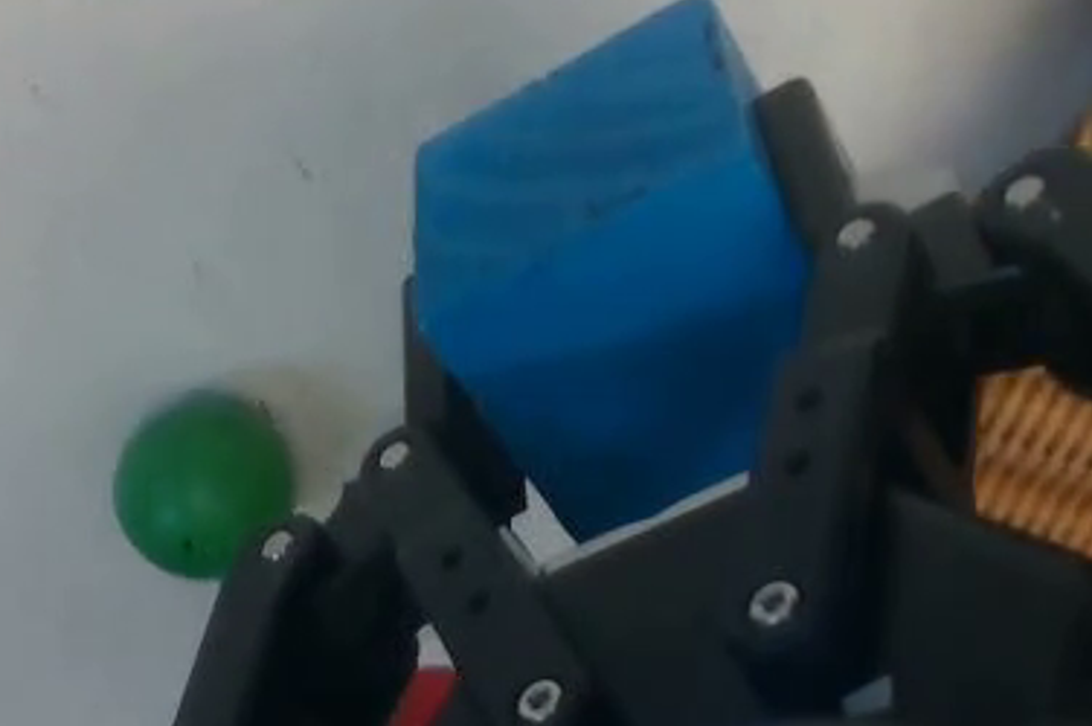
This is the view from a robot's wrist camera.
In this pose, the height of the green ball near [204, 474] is 4.2cm.
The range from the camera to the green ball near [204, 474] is 40.3cm.
